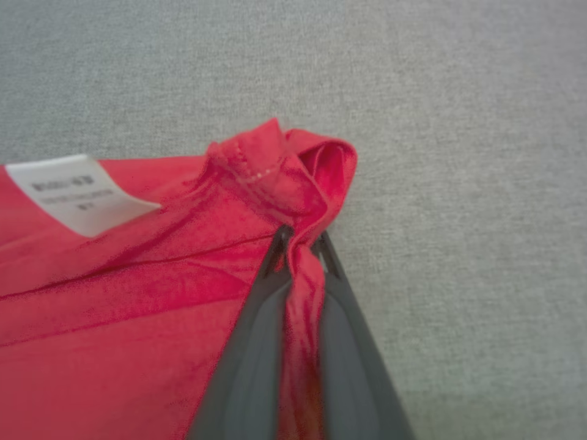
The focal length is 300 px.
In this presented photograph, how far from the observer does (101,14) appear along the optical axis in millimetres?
177

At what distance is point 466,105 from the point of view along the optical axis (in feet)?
0.43

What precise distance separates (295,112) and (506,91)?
9.9 centimetres

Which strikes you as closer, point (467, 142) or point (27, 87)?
point (467, 142)

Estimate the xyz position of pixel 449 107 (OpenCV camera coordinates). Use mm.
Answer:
(70, -51, 131)

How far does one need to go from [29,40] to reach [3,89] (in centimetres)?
4.0

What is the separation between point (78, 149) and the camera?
0.454 feet

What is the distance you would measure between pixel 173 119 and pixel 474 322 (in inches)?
5.92

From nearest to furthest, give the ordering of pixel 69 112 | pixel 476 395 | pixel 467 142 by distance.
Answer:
1. pixel 476 395
2. pixel 467 142
3. pixel 69 112

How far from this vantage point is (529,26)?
0.480ft

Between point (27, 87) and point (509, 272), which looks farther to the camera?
point (27, 87)

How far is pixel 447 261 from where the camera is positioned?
0.360ft

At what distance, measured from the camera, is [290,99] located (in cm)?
13.8

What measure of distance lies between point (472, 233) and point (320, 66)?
0.339 ft

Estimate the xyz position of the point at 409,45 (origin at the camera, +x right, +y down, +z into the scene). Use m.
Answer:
(0.059, -0.088, 0.145)

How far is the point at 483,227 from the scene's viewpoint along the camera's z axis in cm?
11.3

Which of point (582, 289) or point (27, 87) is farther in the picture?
point (27, 87)

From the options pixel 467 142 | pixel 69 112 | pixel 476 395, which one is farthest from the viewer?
pixel 69 112

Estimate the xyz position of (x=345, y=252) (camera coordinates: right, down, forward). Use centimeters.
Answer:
(2.0, 1.2, 11.3)

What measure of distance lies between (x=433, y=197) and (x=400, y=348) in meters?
0.06

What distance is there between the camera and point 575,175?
0.12 meters

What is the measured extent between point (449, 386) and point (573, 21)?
19.8 centimetres

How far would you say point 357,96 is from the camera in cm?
13.6
